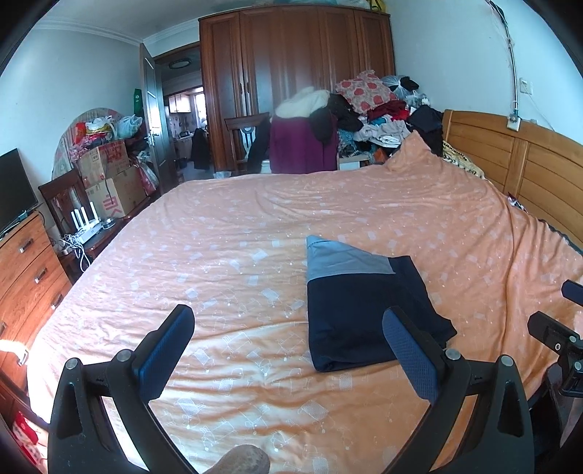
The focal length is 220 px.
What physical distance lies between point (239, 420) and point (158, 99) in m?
3.515

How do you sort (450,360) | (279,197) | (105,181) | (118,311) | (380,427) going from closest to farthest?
(450,360), (380,427), (118,311), (279,197), (105,181)

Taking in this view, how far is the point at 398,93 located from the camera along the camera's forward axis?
4.825ft

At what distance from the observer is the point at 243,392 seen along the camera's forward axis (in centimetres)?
30.1

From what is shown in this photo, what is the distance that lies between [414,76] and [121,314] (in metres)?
2.479

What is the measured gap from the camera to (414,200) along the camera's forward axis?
2.810ft

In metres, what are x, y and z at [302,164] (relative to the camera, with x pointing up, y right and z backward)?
(0.585, 0.078, -1.626)

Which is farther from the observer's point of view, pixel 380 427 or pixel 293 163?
pixel 293 163

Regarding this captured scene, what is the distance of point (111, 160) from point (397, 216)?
6.885ft

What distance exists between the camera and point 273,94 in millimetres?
1886

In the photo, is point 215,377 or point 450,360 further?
point 215,377

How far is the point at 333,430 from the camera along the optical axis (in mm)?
238

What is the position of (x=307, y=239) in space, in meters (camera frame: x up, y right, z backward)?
(0.012, 0.044, -0.657)

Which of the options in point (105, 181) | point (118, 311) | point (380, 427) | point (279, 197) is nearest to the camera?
point (380, 427)

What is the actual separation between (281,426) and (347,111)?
1845 mm

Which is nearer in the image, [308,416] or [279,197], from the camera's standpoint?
[308,416]

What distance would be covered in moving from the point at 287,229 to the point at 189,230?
38.9 centimetres

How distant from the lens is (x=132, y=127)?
5.521ft

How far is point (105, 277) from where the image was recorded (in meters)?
0.574

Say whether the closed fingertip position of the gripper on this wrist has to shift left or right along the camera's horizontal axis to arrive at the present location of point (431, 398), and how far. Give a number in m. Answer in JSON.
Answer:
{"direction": "right", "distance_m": 0.049}

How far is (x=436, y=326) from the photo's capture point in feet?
1.134

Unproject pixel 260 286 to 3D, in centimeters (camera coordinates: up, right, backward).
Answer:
(-10.5, -7.7, -53.7)

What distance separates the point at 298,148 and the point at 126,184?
1499mm

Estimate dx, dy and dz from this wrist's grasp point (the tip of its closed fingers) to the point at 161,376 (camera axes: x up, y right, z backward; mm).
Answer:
(-18, -51, 64)

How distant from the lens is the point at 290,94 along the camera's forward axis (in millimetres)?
1882

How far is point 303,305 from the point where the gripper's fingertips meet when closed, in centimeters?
36.2

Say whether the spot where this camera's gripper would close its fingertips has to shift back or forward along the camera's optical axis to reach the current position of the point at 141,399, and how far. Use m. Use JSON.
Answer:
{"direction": "back", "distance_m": 0.084}
